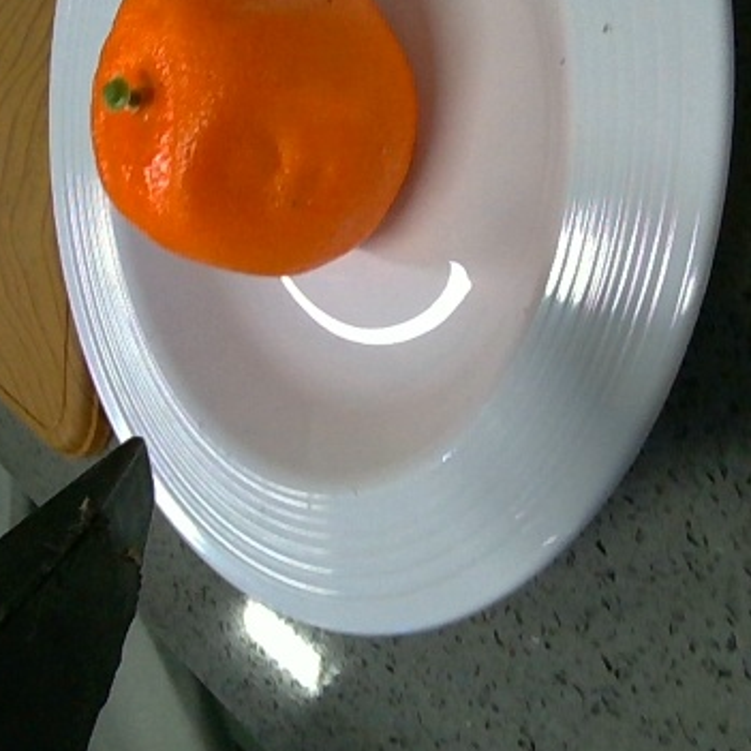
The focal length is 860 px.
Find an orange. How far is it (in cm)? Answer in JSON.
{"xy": [253, 110], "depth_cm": 16.4}
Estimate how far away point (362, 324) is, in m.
0.211
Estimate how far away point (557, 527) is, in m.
0.140
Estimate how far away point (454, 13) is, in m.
0.186
